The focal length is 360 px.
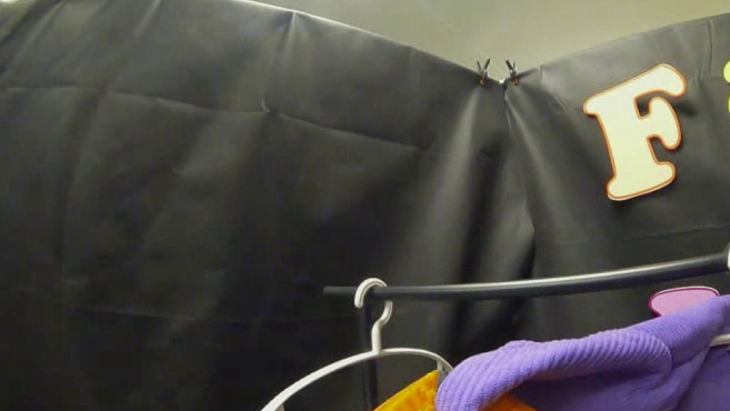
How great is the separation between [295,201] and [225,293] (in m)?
0.20

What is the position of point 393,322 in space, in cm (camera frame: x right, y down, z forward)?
(4.4, 23.8, 60.5)

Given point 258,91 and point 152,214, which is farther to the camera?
point 258,91

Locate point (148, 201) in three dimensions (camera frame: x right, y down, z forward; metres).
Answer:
(-0.338, -0.006, 0.474)

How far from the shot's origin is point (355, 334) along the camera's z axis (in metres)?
0.57

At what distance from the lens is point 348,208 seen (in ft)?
2.07

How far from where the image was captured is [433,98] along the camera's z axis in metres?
0.83

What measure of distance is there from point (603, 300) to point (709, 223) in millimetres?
305

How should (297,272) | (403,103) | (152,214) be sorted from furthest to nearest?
(403,103), (297,272), (152,214)

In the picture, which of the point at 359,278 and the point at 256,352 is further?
the point at 359,278

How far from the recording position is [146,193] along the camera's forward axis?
474mm

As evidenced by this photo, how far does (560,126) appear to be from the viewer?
2.671ft

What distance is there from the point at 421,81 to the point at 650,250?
69.7cm

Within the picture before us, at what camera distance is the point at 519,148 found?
921mm

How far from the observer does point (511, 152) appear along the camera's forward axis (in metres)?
0.93

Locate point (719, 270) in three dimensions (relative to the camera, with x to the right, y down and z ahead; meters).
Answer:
(0.256, 0.058, 0.160)

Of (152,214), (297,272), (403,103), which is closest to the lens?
(152,214)

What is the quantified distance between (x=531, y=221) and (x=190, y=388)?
0.86m

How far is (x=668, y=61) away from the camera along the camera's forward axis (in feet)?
1.81

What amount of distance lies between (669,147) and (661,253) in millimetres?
262

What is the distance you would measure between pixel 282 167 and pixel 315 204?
91 mm

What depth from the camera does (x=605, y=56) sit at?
2.384 feet

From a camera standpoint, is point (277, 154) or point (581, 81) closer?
point (277, 154)
